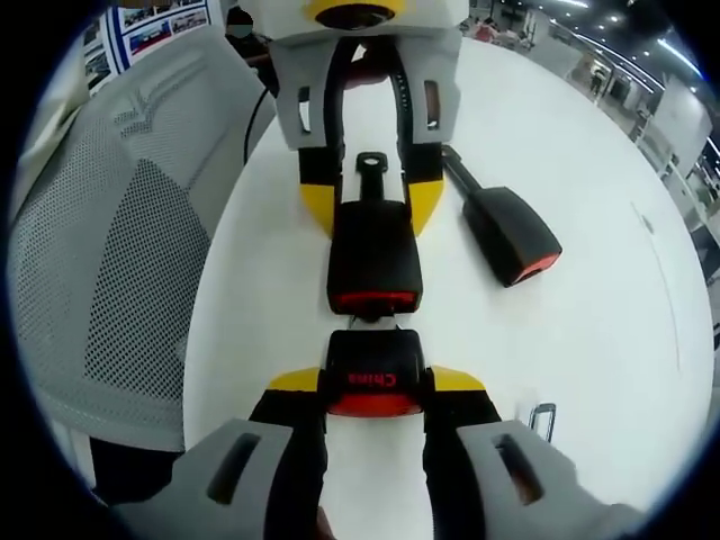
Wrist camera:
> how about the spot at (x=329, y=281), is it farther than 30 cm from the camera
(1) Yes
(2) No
(2)
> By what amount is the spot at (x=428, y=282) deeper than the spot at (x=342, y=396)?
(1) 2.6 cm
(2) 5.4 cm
(2)
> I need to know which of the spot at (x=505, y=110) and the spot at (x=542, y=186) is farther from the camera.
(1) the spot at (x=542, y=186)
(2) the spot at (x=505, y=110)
(2)
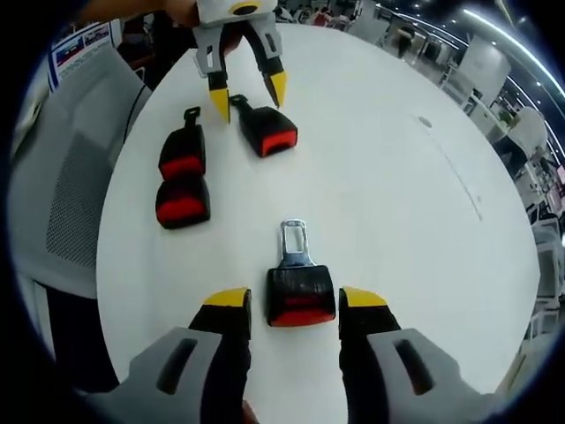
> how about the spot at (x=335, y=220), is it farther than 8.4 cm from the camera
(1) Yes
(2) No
(1)
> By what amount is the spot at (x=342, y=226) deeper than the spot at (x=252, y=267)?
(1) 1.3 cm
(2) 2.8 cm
(2)
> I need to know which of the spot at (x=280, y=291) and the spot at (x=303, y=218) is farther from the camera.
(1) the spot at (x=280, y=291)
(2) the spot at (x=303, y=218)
(2)
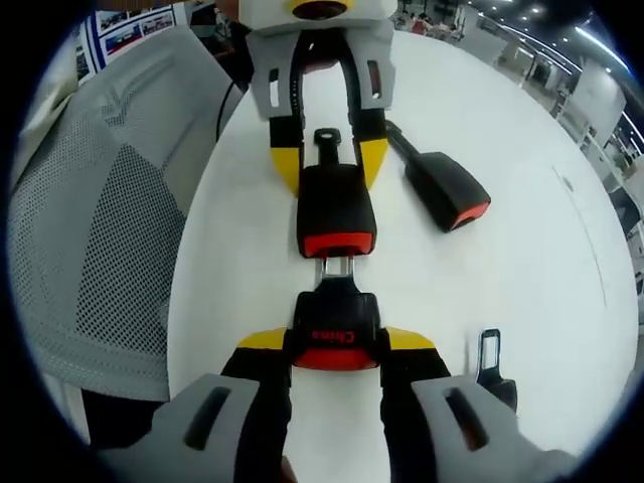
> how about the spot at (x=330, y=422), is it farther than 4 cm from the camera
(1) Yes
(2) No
(1)
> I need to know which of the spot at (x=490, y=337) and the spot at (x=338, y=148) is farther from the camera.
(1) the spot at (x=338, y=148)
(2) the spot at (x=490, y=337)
(1)
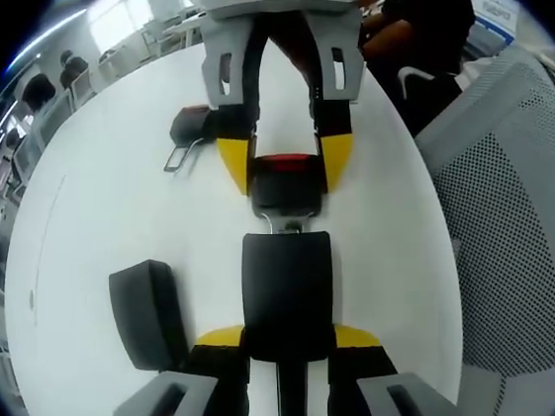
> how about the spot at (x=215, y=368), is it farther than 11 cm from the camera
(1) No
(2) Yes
(1)
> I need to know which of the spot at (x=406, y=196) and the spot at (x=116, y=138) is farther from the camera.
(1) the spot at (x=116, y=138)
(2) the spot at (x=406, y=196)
(1)
